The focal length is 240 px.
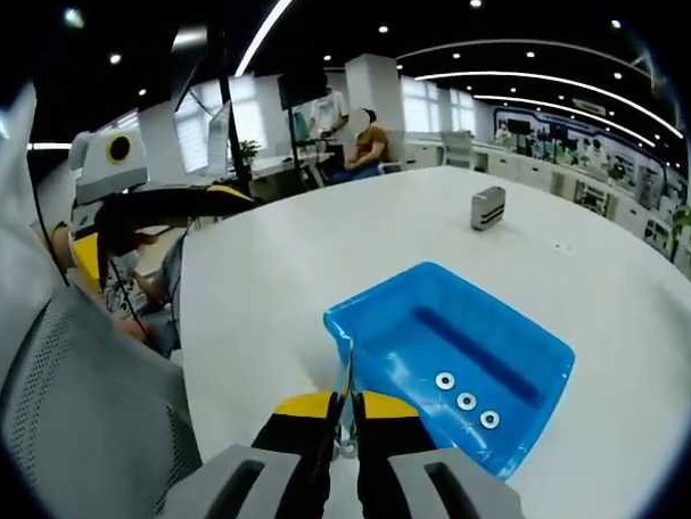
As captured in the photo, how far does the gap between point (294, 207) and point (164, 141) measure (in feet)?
12.81

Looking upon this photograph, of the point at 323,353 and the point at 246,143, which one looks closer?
the point at 323,353

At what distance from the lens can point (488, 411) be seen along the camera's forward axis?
12.9cm

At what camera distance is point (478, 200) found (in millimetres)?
375

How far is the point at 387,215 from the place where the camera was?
49.4 centimetres

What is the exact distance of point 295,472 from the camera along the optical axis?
0.136 feet

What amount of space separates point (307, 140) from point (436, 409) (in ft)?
6.18

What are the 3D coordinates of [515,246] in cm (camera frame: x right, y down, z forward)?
(29.3, -2.8, 34.1)

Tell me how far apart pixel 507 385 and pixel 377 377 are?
11.9 cm

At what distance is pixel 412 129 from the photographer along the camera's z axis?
447.3cm

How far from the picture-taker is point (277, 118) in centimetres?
359.0

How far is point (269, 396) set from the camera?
0.17 metres

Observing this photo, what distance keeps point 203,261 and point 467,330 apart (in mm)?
452

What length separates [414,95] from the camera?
4.18 metres

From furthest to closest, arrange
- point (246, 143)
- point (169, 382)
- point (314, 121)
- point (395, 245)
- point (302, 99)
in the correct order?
point (246, 143) > point (314, 121) > point (302, 99) > point (395, 245) > point (169, 382)

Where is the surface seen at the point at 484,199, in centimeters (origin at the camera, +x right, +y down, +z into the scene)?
(24.6, -11.0, 36.8)

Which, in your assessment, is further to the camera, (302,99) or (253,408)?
(302,99)

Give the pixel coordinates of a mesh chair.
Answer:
(80,429)
